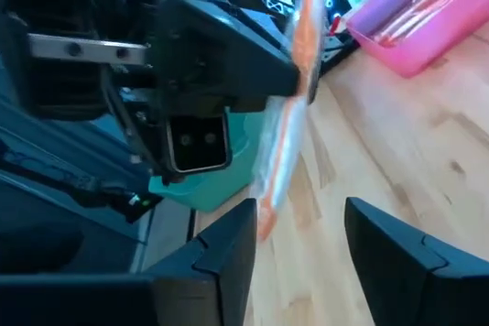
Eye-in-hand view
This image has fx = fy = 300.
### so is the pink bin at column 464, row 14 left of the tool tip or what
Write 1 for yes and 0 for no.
0

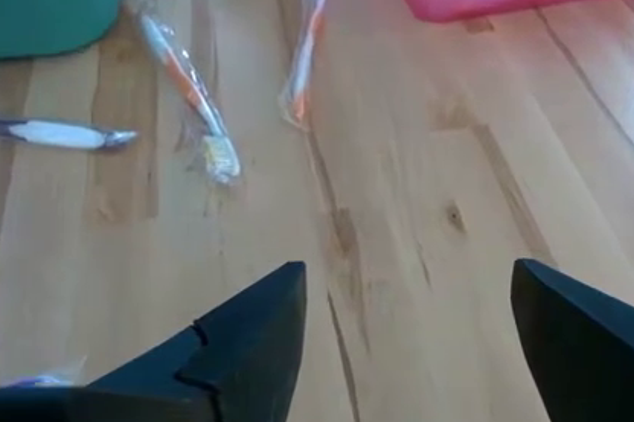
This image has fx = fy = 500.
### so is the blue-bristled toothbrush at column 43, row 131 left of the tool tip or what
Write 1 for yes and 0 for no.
1

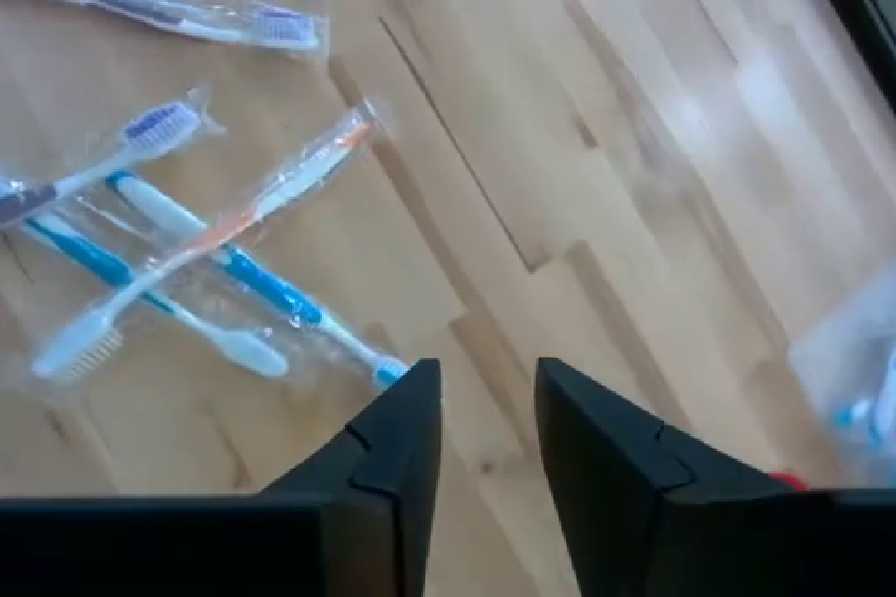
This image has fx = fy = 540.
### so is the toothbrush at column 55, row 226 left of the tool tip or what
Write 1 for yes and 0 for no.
1

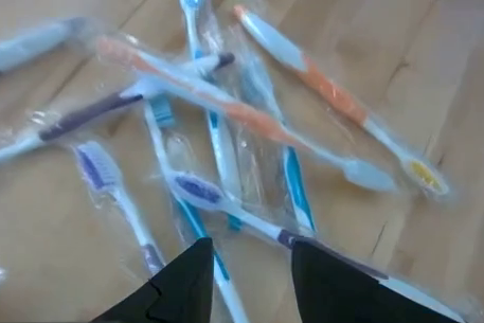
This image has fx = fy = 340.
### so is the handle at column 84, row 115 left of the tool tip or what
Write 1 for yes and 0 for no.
1

